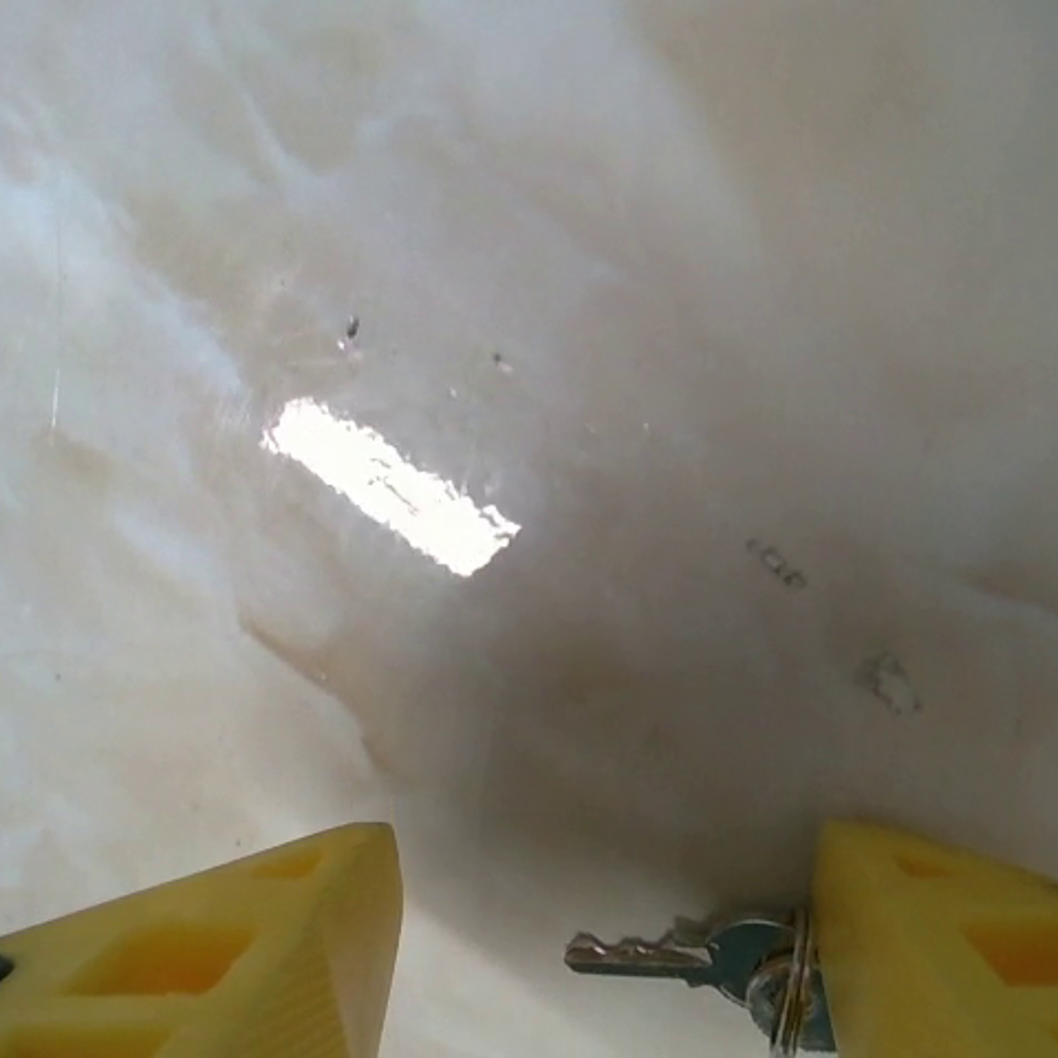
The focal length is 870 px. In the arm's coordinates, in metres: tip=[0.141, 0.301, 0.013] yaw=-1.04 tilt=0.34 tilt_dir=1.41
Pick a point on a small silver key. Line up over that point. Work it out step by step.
Small silver key: at (664, 953)
Where the gripper would land: (620, 838)
Gap right in the picture ≈ 0.005 m
Gap up in the picture ≈ -0.015 m
Picture right, in the arm's axes = (cos(yaw), sin(yaw)) = (cos(-1.04), sin(-1.04)) = (0.506, -0.862)
Picture up, in the arm's axes = (-sin(yaw), cos(yaw)) = (0.862, 0.506)
Move = gap right × picture right + gap up × picture up = 0.005 × (0.506, -0.862) + (-0.015) × (0.862, 0.506) = (-0.010, -0.012) m
New position = tip + move = (0.141, 0.301) + (-0.010, -0.012) = (0.131, 0.289) m
Distance to move = √((-0.010)² + (-0.012)²) = 0.016 m
Lined up already (within 0.02 m)? 0.016 < 0.02, so yes
